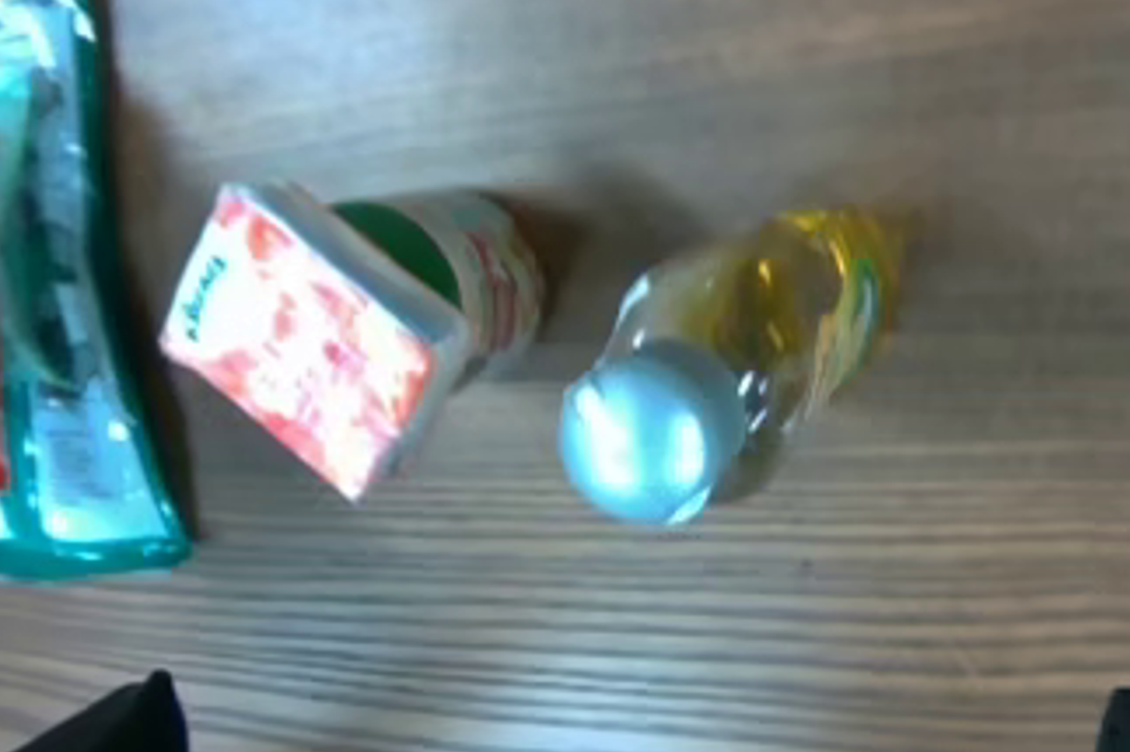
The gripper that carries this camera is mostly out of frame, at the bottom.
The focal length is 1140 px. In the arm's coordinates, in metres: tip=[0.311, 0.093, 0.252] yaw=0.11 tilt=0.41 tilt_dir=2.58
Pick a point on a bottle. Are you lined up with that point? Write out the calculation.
Bottle: at (753, 323)
Spot straight below the gripper: (926, 299)
Offset right in the picture ≈ -0.024 m
Offset up in the picture ≈ 0.012 m (measured in the arm's xy plane; from this camera angle, the point appears below the landing spot)
Picture right, in the arm's axes = (cos(yaw), sin(yaw)) = (cos(0.11), sin(0.11)) = (0.994, 0.110)
Picture up, in the arm's axes = (-sin(yaw), cos(yaw)) = (-0.110, 0.994)
Move = offset right × picture right + offset up × picture up = -0.024 × (0.994, 0.110) + 0.012 × (-0.110, 0.994) = (-0.025, 0.009) m
New position = tip + move = (0.311, 0.093) + (-0.025, 0.009) = (0.286, 0.102) m
Length of the move = √((-0.025)² + 0.009²) = 0.027 m
Lined up (within 0.02 m)? 0.027 ≥ 0.02, so no
